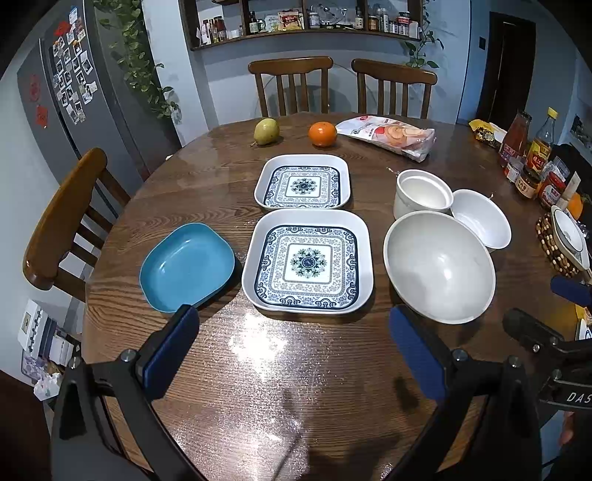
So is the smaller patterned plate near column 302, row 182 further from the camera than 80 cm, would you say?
no
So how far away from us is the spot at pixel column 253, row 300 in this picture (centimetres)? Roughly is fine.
Approximately 24 cm.
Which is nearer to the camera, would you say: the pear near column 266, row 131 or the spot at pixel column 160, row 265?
The spot at pixel column 160, row 265.
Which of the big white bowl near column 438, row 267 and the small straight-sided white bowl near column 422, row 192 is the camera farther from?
I think the small straight-sided white bowl.
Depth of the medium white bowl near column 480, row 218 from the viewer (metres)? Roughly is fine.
Roughly 0.28 m.
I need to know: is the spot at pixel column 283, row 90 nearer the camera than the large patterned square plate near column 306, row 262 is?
no
